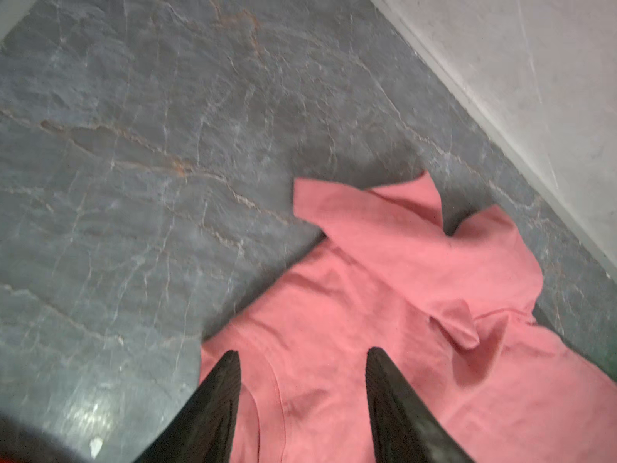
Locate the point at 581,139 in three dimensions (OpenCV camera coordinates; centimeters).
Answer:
(23.4, -7.4, 22.4)

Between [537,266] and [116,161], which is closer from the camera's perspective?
[116,161]

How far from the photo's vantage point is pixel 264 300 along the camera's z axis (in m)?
0.165

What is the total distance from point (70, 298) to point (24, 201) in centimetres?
5.2

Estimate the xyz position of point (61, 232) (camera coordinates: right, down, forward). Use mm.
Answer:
(-133, 0, 136)

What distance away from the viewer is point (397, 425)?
0.215ft

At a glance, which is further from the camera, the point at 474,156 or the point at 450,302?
the point at 474,156

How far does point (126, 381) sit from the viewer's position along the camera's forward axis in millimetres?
151

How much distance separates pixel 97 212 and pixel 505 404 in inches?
14.30

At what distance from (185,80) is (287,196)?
0.089 meters

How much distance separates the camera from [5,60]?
12.4 centimetres

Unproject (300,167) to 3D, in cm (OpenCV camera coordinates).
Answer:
(-0.6, -4.1, 17.6)

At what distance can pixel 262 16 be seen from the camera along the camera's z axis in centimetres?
16.2

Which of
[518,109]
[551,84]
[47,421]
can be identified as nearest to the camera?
[47,421]

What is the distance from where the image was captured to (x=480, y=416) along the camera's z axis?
0.248 m

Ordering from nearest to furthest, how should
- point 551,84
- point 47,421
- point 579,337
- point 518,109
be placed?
point 47,421 < point 551,84 < point 518,109 < point 579,337

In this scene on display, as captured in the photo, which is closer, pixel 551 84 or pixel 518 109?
pixel 551 84

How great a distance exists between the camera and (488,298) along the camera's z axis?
21.4 cm

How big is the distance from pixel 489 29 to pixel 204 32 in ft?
0.669

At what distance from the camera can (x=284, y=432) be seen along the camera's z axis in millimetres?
184

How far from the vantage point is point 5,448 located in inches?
5.31

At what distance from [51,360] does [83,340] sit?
0.017 m

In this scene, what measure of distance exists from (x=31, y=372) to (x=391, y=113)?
268mm
